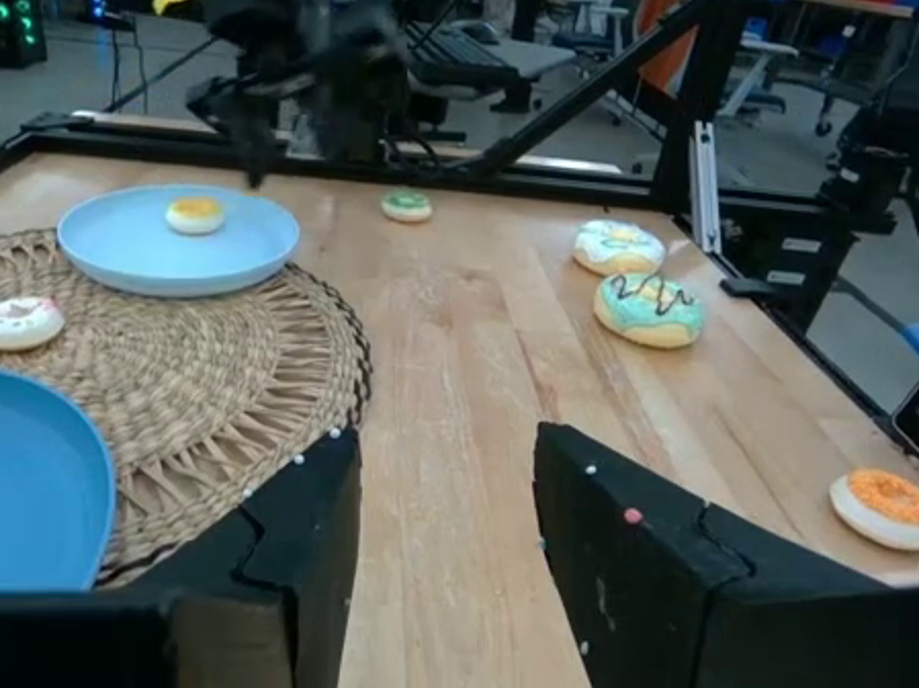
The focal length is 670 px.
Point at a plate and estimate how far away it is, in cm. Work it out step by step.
Location: (132, 254)
Edges: (60, 240), (297, 240)
Span in pixels = 297 − 60 = 237 px
True span ≈ 17.8 cm
Distance = focal length × true span / span in pixels = 670 × 17.8 / 237 = 50.3 cm
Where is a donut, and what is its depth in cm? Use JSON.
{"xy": [881, 502], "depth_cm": 34.1}
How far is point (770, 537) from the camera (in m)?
0.07
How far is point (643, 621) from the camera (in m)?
0.07
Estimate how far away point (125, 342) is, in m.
0.42
